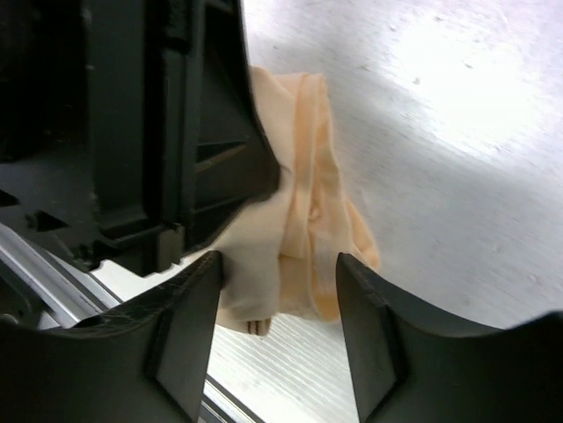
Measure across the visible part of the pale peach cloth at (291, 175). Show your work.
Actual span ≈ 11.4 cm
Edge pixels: (286, 75), (300, 316)
Span in pixels = sqrt((300 - 286)^2 + (316 - 75)^2) = 241 px
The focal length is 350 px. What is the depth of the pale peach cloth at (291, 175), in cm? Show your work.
Depth = focal length * actual span / span in pixels = 350 * 11.4 / 241 = 16.6 cm
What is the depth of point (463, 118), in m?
0.14
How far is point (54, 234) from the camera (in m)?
0.07
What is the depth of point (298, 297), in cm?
16.1
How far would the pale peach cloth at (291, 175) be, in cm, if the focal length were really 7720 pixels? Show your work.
Depth = focal length * actual span / span in pixels = 7720 * 11.4 / 241 = 365.2 cm
